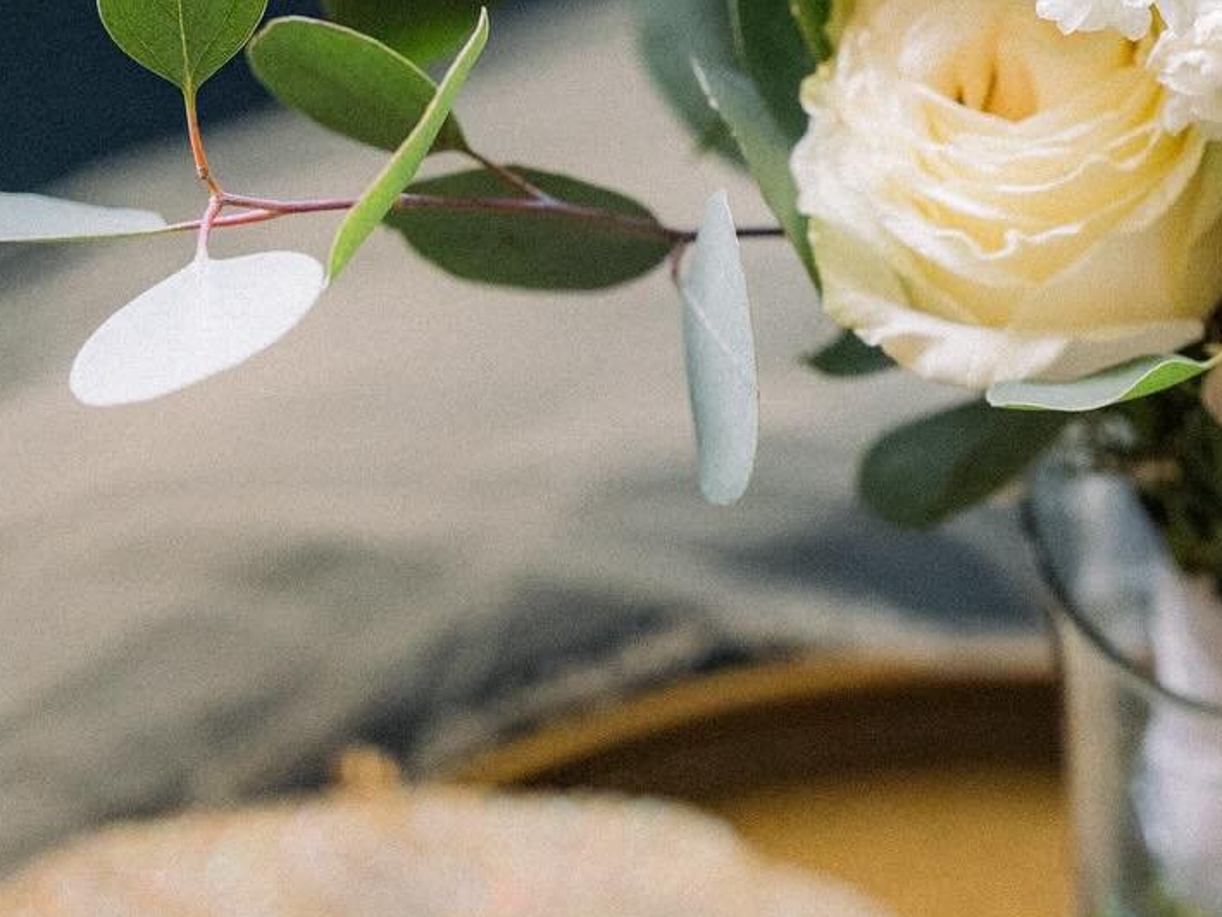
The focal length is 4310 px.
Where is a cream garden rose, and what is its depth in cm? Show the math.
Position in the image: (1005, 178)
Edge pixels: (838, 11), (1172, 347)
Apparent size = √((1172 - 838)² + (347 - 11)²) = 474 px
Physical size ≈ 7.1 cm
Distance from the camera = focal length · physical size / apparent size = 4310 · 7.1 / 474 = 64.6 cm
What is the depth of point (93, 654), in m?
1.017
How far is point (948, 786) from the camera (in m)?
1.049
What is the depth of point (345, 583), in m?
1.066
